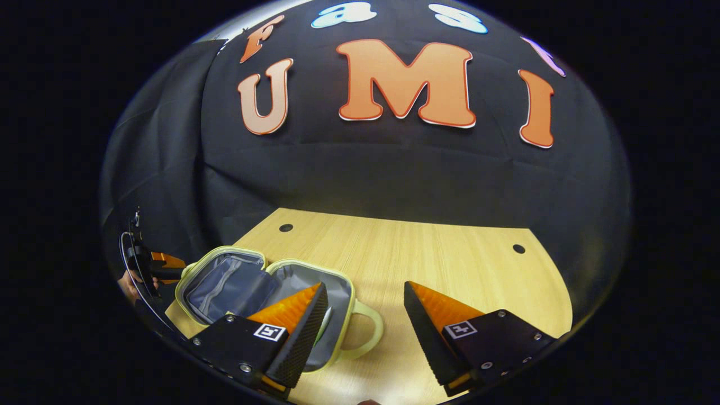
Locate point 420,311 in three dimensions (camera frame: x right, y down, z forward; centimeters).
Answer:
(4.0, 8.2, 10.2)

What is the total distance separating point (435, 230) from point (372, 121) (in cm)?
43.3

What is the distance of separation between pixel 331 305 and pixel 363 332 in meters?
0.10

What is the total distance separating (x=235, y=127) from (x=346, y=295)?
0.78 m

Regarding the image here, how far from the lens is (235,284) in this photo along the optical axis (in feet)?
1.05

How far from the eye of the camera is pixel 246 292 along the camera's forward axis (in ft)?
0.90

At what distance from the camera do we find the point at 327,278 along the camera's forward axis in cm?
36.3

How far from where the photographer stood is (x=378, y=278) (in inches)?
16.33

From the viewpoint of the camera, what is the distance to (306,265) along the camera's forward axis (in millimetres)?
372

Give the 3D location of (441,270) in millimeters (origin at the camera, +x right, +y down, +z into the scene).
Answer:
(210, 187, 419)

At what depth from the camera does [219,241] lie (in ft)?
2.73

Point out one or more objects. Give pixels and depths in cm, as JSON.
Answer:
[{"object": "wooden table", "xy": [428, 253], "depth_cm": 48.1}, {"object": "small pale yellow-green suitcase", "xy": [230, 287], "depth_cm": 31.0}]

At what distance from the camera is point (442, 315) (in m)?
0.08

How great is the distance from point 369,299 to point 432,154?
0.43 m

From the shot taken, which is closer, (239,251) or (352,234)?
(239,251)

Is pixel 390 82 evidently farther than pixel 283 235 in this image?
No

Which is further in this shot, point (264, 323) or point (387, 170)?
point (387, 170)

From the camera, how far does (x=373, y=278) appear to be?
415 mm
